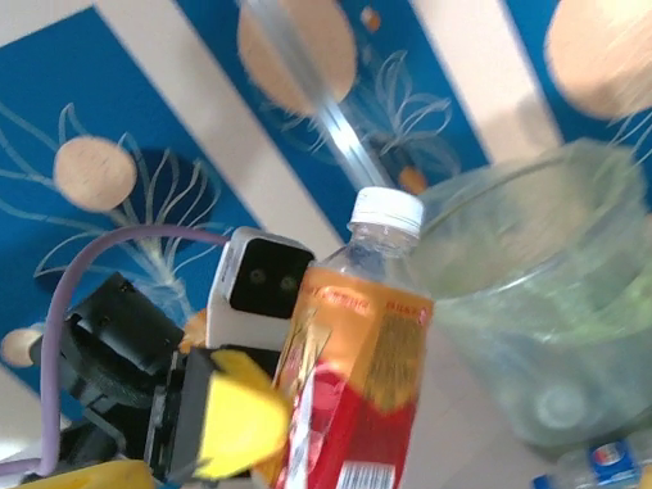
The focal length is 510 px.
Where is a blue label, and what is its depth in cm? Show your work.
Position in the image: (614, 465)
Endpoints: (592, 468), (633, 457)
Size in the image = √((633 − 592)² + (468 − 457)²) = 42 px
Physical size ≈ 4.1 cm
Depth = focal length × physical size ÷ size in the image = 510 × 4.1 ÷ 42 = 49.8 cm
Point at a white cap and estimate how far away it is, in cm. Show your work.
Position in the image: (394, 208)
Endpoints: (354, 206), (422, 215)
Size in the image = √((422 − 354)² + (215 − 206)²) = 69 px
Physical size ≈ 3.0 cm
Depth = focal length × physical size ÷ size in the image = 510 × 3.0 ÷ 69 = 22.2 cm
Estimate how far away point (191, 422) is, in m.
0.215
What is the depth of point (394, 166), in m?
0.940
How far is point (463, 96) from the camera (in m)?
0.741
